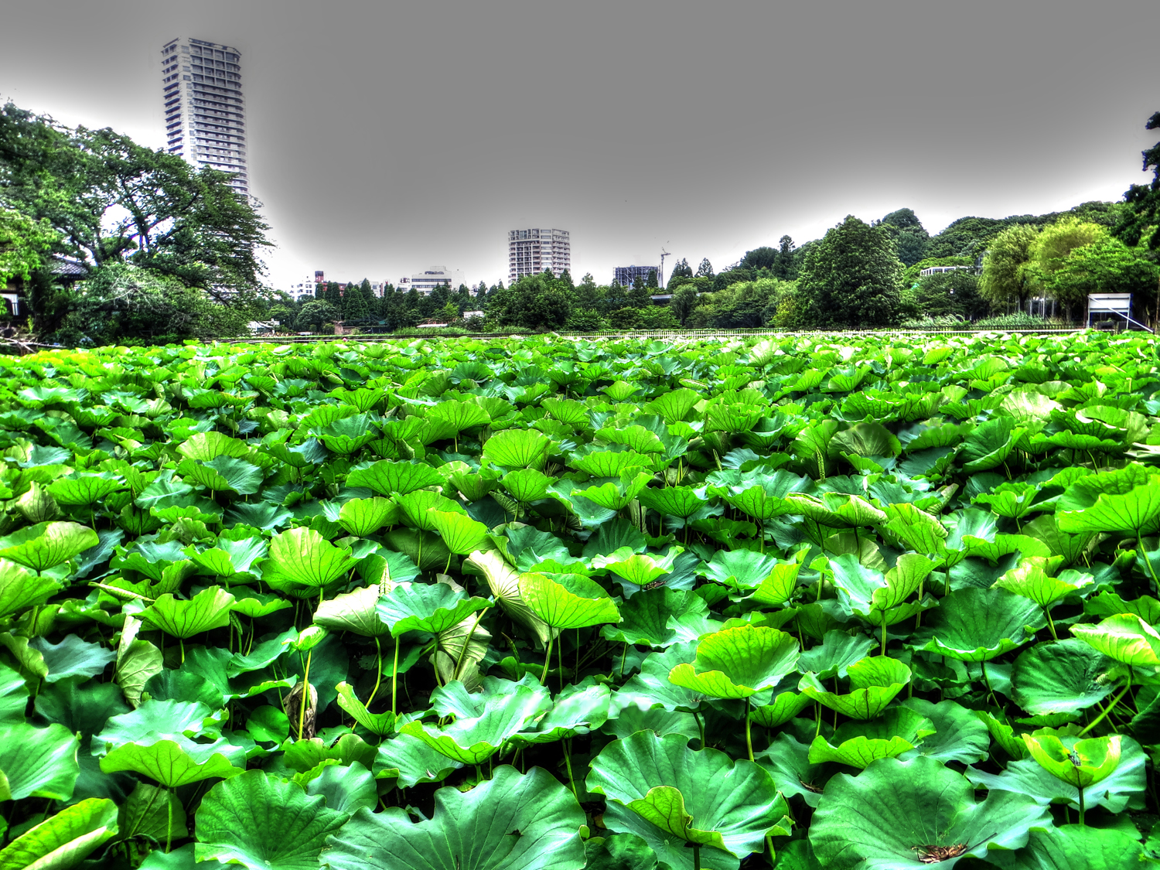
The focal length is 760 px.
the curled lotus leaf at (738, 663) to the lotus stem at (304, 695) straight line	1.2 m
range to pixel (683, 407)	2.7 m
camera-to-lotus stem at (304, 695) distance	2.1 m
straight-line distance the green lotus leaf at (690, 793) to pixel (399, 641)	0.9 m
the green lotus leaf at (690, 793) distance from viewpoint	1.9 m
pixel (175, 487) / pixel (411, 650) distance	1.0 m
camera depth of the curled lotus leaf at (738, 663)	2.0 m
